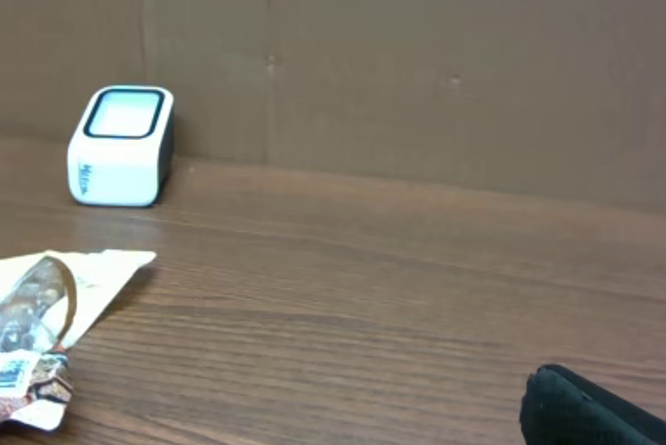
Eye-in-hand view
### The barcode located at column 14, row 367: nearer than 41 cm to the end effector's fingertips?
yes

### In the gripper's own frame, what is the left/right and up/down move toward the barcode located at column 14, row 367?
left: 13.3 cm, then down: 14.8 cm

